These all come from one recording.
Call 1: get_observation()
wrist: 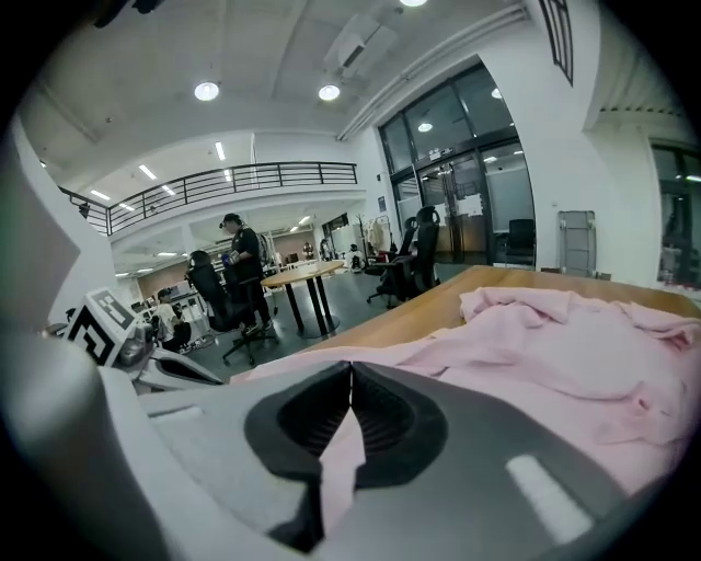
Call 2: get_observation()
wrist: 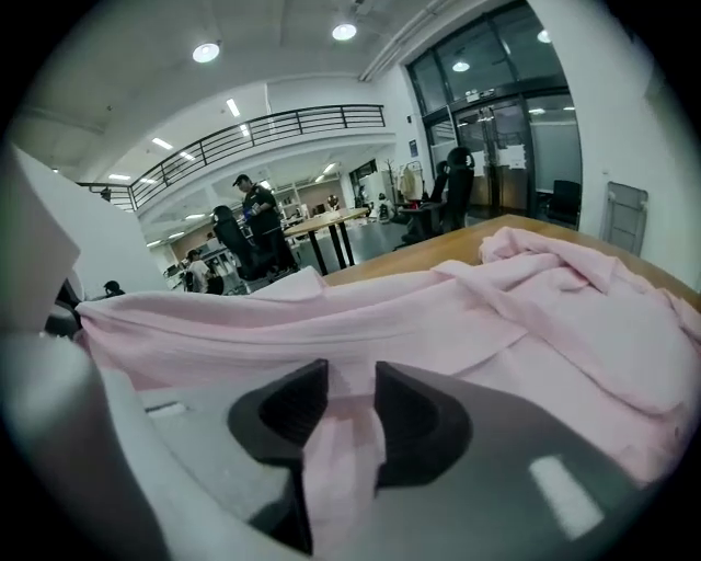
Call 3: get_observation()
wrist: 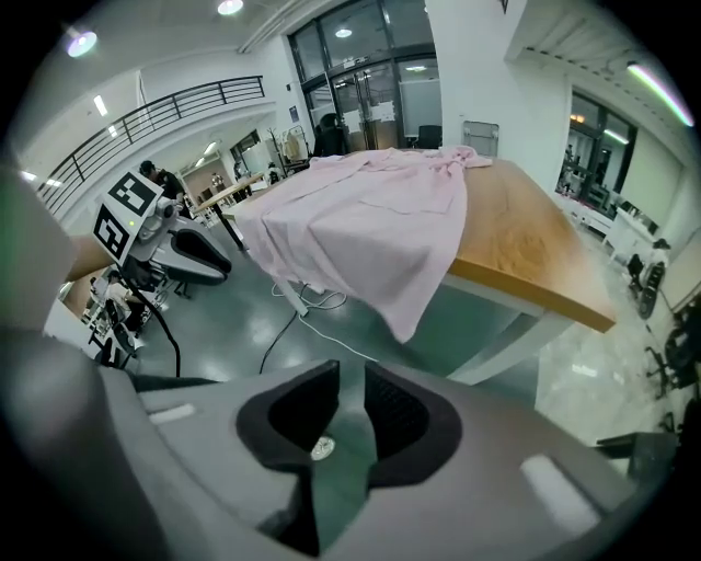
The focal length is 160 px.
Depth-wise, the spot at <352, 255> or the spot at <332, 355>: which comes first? The spot at <352, 255>
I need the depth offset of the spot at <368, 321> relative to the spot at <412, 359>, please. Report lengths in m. About 0.21 metres
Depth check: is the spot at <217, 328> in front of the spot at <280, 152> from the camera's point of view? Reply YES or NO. YES
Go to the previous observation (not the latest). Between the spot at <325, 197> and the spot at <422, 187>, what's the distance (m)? About 3.04 metres
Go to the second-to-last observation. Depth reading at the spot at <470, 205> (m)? About 3.32 metres
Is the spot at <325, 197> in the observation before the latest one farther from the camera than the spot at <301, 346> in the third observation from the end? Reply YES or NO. YES
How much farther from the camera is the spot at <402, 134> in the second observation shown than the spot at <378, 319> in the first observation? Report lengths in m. 3.27 metres
